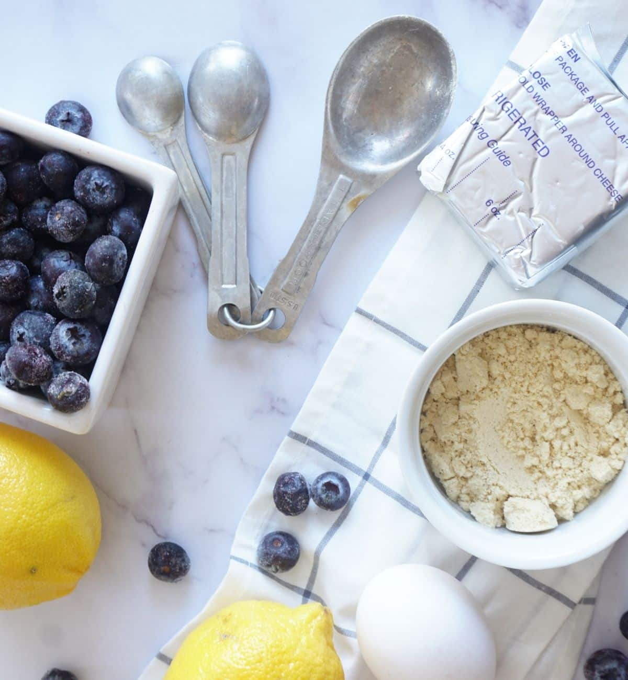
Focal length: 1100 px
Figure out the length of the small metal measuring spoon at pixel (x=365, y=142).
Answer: The real-world length of the small metal measuring spoon at pixel (x=365, y=142) comes to approximately 4.5 inches.
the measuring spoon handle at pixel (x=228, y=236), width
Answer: The measuring spoon handle at pixel (x=228, y=236) measures 0.4 inches across.
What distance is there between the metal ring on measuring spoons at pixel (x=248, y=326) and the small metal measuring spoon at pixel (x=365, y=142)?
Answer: The small metal measuring spoon at pixel (x=365, y=142) lies at a distance from the metal ring on measuring spoons at pixel (x=248, y=326) of about 2.8 inches.
